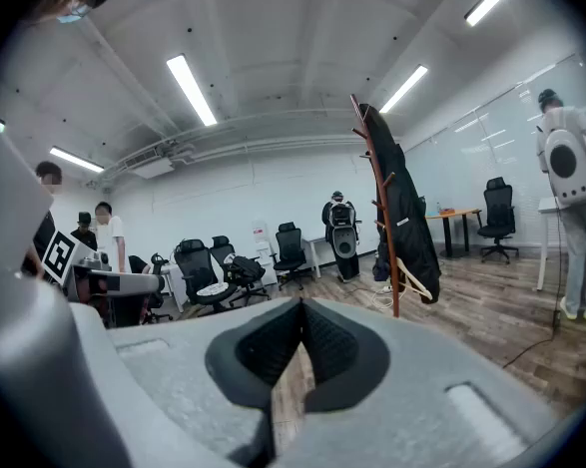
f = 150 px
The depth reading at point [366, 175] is 3.48 m.
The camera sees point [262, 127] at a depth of 2.96 m.
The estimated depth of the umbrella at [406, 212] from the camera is 0.63 m.
